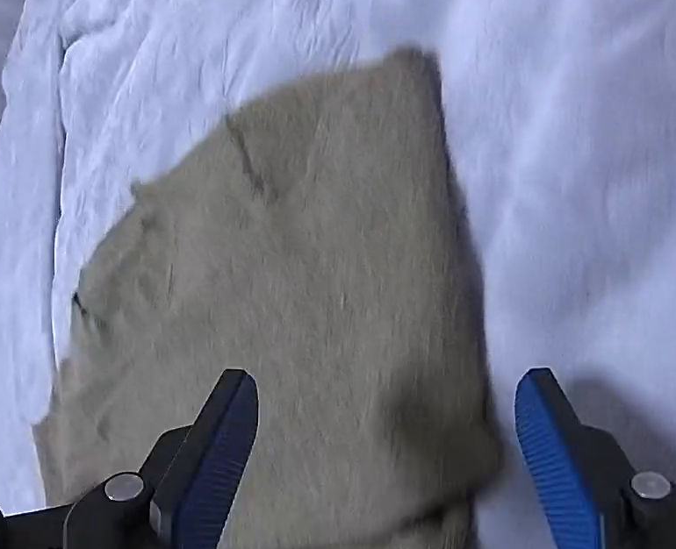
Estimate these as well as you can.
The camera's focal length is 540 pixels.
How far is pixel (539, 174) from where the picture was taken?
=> 0.138 metres
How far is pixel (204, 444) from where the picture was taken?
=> 0.093 metres
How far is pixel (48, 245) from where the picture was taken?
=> 0.536 metres
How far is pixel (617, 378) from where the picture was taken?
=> 0.120 metres
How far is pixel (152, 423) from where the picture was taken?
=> 0.285 metres
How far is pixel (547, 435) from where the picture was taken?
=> 0.095 metres
